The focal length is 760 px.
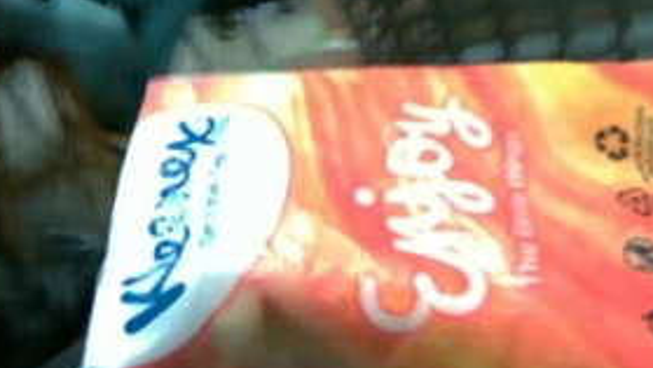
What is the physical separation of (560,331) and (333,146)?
3.3 centimetres

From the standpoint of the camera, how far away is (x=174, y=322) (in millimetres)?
83

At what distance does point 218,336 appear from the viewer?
0.082m

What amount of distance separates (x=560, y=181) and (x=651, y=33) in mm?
416

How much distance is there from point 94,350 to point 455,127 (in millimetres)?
47

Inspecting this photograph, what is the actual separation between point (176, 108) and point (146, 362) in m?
0.032

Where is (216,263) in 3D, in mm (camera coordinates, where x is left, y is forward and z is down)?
(12, 85, 8)

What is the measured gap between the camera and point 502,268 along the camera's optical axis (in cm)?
8.2

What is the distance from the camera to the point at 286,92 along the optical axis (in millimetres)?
98

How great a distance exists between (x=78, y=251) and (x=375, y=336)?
0.577 meters

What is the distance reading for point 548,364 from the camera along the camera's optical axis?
0.256 ft

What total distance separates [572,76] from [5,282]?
0.508 metres

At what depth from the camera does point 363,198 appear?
8.8 centimetres

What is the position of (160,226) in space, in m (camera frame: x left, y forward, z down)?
(0.019, 0.090, 0.005)

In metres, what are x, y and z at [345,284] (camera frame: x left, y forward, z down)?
(-0.002, 0.082, 0.010)

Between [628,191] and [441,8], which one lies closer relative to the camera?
[628,191]

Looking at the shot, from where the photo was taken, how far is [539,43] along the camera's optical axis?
0.474 m

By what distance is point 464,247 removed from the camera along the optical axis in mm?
84

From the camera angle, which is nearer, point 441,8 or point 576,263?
point 576,263

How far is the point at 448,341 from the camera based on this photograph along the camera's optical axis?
0.260ft
